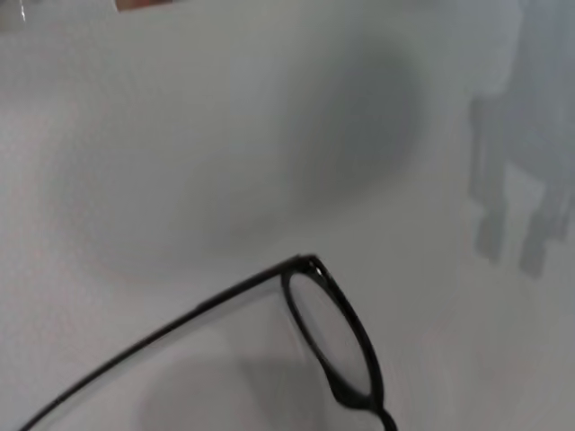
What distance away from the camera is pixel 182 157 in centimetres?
21.8

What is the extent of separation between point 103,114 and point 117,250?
52 millimetres

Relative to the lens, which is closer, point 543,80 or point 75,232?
point 75,232

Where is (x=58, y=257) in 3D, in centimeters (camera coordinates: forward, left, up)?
(20.0, 8.6, -1.5)

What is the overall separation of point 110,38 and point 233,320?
0.12 metres

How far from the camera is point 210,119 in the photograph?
0.22 meters

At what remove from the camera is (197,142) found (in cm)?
22.1

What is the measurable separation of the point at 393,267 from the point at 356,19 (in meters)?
0.12

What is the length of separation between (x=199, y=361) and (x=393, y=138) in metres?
0.13

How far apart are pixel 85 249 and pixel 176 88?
0.237 ft

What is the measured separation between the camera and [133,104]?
8.37 inches

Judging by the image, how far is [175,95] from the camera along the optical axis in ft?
0.72

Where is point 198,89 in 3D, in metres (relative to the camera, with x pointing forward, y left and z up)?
(0.223, 0.039, 0.052)

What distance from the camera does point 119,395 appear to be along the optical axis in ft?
0.67

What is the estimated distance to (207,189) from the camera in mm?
221

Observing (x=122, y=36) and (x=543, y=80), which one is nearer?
(x=122, y=36)

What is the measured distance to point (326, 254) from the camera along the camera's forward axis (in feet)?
0.78

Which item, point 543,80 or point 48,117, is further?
point 543,80

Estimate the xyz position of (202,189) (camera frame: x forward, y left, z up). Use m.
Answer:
(0.221, 0.037, 0.011)

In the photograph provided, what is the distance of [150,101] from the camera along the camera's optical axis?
0.705ft

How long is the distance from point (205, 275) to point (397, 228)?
93 millimetres
